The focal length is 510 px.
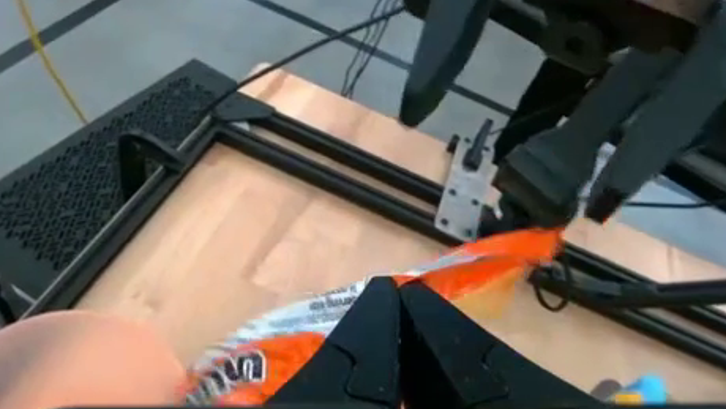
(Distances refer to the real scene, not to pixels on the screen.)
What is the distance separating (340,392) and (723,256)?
2.54m

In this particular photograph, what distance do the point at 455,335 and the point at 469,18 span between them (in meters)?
0.08

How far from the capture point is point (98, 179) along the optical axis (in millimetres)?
848

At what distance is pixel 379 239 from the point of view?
0.59 meters

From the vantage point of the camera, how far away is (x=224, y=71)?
6.630ft

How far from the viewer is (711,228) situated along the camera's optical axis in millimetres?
2222

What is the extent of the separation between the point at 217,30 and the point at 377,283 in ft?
7.54

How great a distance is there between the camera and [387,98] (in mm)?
2191

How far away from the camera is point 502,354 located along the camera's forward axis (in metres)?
0.07

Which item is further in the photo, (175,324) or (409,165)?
(409,165)

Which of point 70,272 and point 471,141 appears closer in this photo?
point 70,272

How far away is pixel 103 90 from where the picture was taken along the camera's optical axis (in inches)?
70.04

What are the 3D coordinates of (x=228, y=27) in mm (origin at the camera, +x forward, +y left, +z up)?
(2213, 593, 775)

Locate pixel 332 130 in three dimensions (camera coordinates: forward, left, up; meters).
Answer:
(0.677, 0.041, 0.098)

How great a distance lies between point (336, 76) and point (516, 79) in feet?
3.24

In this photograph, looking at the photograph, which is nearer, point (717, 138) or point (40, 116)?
point (717, 138)

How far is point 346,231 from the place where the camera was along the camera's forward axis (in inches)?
22.87

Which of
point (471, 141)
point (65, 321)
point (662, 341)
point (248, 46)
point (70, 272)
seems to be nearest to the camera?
point (65, 321)

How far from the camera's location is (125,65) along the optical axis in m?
1.89

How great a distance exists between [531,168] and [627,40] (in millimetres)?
368

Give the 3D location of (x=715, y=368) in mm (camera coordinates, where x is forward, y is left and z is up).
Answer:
(607, -411, -191)

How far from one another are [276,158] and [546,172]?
30.0cm

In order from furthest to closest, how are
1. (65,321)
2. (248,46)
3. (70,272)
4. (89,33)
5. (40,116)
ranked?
(248,46)
(89,33)
(40,116)
(70,272)
(65,321)
